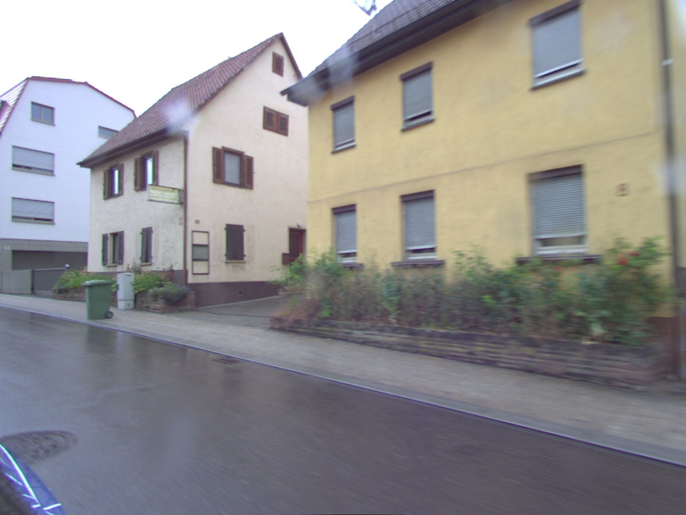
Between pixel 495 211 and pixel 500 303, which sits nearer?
pixel 500 303

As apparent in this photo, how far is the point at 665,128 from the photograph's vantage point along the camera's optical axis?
17.5 feet

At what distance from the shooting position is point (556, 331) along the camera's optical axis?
18.8 feet

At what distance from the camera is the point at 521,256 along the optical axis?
21.7 feet

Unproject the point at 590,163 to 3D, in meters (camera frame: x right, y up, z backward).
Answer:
(3.52, 1.30, -5.97)

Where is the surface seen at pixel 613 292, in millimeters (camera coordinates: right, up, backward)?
(3448, -437, -5353)

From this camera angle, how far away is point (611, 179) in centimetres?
577

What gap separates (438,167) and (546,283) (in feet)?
10.1

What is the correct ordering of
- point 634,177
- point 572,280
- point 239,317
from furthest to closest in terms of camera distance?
1. point 239,317
2. point 572,280
3. point 634,177

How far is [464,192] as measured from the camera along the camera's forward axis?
7.46 m

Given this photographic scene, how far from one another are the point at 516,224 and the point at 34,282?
918 inches

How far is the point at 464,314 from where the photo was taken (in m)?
6.73

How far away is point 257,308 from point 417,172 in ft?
26.8

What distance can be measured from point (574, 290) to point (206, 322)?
8.91 m

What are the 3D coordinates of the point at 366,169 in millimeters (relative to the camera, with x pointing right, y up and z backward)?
(518, 1855, -9278)

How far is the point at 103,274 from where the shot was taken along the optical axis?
17.8 metres

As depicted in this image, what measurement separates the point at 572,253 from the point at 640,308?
1221mm

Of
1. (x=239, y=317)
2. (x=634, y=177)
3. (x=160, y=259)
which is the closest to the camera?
(x=634, y=177)

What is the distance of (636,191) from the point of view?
18.3ft

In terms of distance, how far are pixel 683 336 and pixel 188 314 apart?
11.9 meters

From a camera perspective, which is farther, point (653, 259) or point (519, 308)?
point (519, 308)

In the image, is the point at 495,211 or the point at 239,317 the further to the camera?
the point at 239,317

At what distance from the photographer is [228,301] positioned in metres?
15.2
